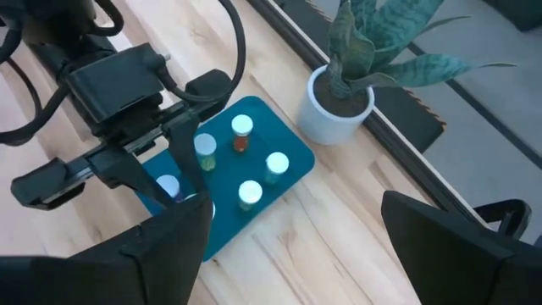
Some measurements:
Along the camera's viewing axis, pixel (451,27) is 185 centimetres out.
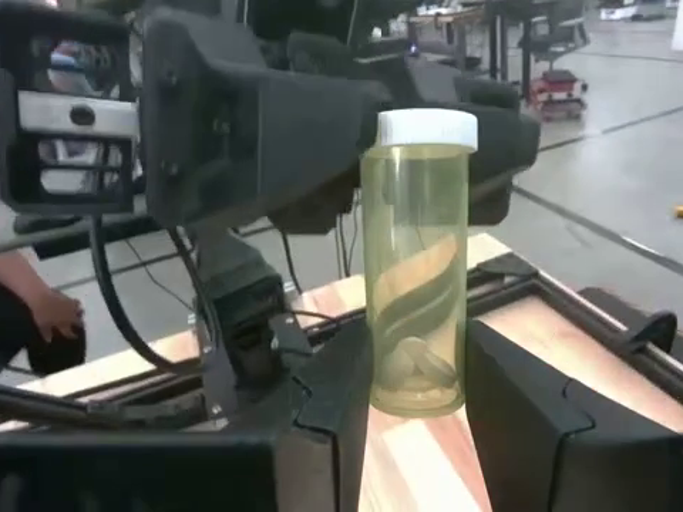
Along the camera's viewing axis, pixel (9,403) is 44 centimetres out.
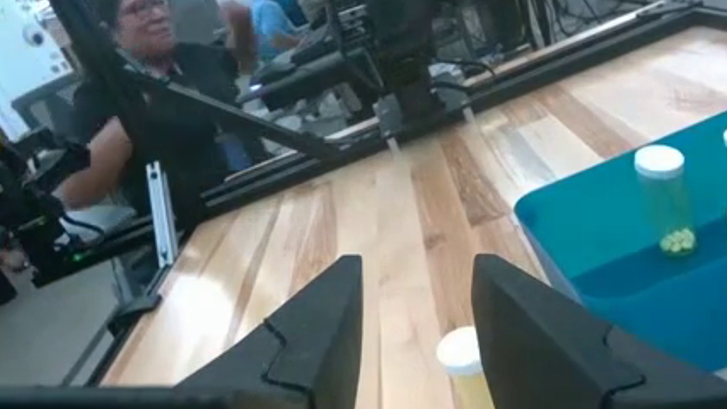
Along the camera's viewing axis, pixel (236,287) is 57 centimetres out.
